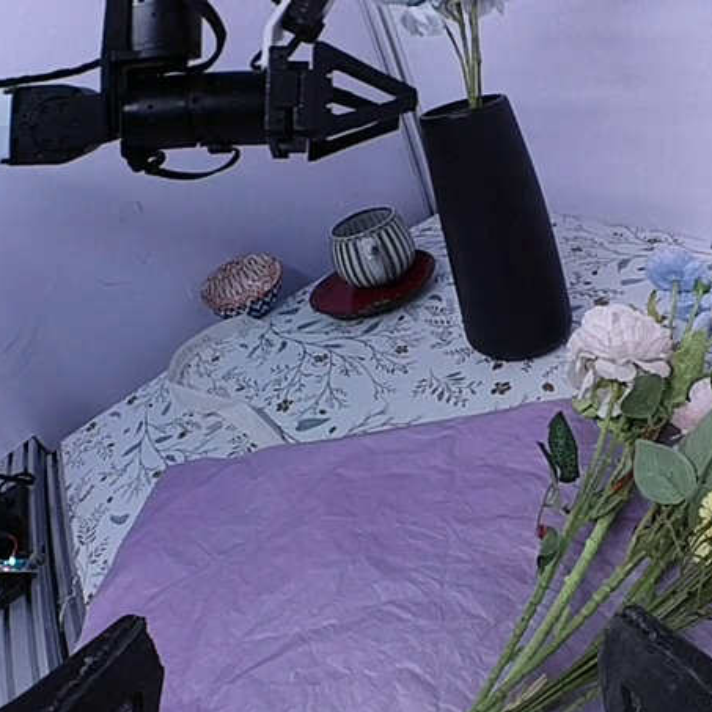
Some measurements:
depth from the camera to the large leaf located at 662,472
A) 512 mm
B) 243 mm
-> B) 243 mm
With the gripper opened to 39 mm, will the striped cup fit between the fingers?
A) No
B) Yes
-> A) No
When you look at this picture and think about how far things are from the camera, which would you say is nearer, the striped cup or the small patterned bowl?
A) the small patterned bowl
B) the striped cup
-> B) the striped cup
